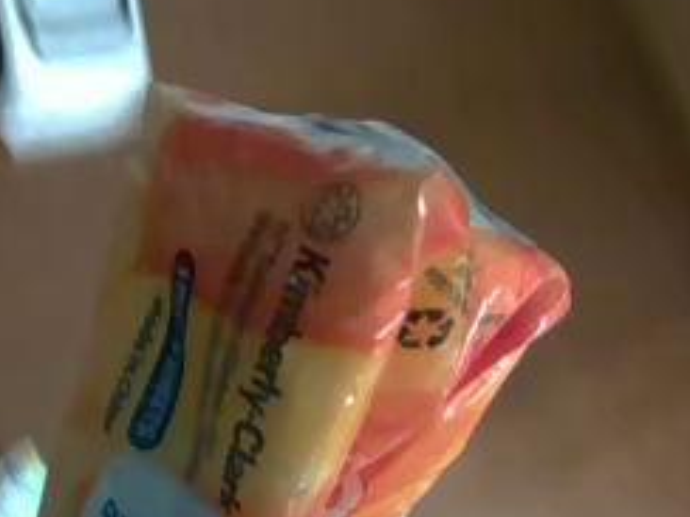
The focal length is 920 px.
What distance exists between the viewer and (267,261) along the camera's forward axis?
6.7 cm

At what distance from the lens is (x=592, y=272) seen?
0.84 meters

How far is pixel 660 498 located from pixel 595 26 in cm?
45.4

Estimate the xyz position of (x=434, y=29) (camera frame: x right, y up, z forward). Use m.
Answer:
(0.070, 0.192, 0.803)

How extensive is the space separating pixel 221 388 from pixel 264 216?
0.042ft

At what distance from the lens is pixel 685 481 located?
0.83 m

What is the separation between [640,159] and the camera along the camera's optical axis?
0.94 meters

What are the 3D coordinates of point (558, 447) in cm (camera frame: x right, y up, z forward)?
(16.0, -14.7, 74.3)

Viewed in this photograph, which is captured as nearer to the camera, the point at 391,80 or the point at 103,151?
the point at 103,151

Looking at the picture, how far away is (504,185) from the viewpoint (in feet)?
2.62

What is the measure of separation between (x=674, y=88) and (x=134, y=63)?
673 mm

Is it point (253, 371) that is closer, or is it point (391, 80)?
point (253, 371)

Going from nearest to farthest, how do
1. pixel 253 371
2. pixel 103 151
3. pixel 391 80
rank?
pixel 253 371 < pixel 103 151 < pixel 391 80

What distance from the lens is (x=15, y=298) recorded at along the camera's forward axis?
494 mm

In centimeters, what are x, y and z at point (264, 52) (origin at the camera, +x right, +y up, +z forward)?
(-6.1, 14.9, 67.1)

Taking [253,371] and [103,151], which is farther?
[103,151]

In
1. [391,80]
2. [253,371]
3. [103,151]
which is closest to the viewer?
[253,371]

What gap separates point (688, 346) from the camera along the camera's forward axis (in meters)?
0.90

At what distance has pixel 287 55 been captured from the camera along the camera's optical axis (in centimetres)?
68.6

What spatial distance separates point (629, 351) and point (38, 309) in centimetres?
53.3

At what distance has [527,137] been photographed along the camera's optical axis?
2.751 ft
